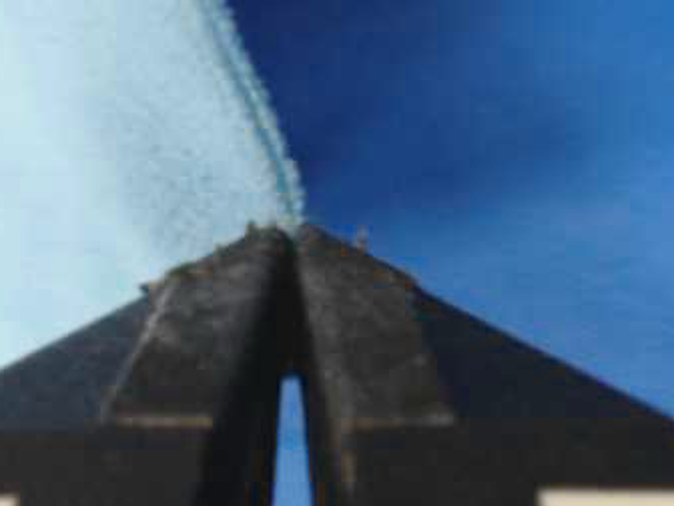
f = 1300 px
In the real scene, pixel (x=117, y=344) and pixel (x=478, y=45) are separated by 14.2cm, point to point.
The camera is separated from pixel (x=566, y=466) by 8.1cm.
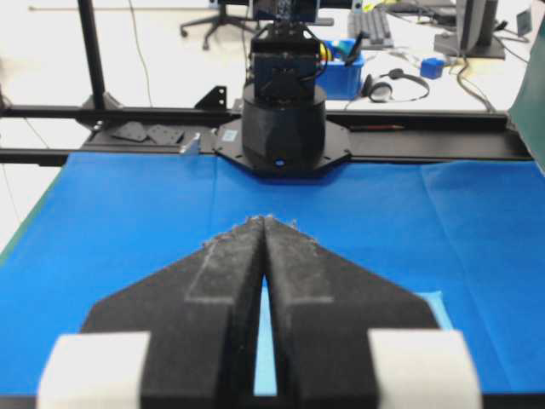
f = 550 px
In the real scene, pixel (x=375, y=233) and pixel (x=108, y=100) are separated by 51.0cm, point to point.
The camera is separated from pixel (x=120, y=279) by 56.1cm.
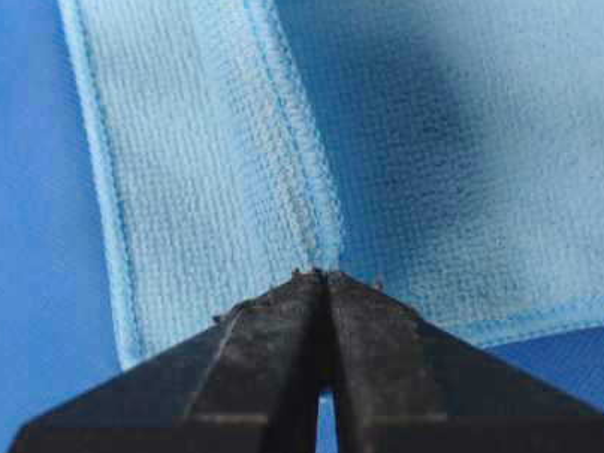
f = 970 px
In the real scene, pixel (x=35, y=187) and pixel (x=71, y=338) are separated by 3.3cm, point to point.
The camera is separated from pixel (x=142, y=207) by 19.2cm.
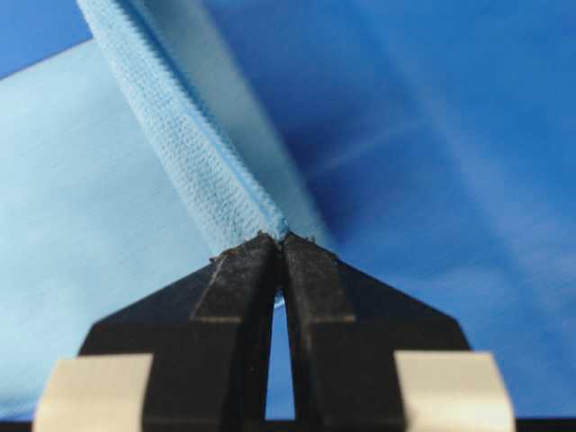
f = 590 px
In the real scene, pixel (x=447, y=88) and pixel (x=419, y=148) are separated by 2.9cm, point to point.
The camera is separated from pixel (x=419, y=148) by 24.8cm.
